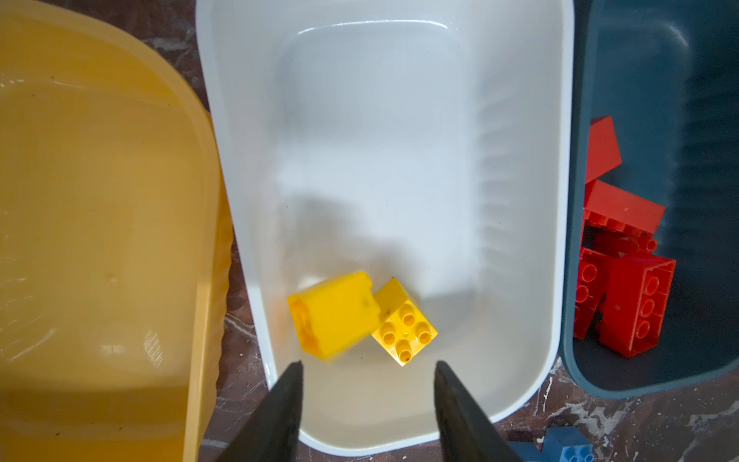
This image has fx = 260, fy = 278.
Input: Between saying the yellow tub @ 116,236 is on the photo's right and saying it is on the photo's left, which is accurate, the first or the second?
Output: The second
Input: The arm must reach the yellow brick @ 406,331, starting from the blue block @ 568,446; which direction across the image is that, left or right?
Output: Left
Input: When the yellow brick @ 406,331 and the blue block @ 568,446 are slid together sideways, which edge of the blue block @ 568,446 makes contact, right or left?
Output: Left
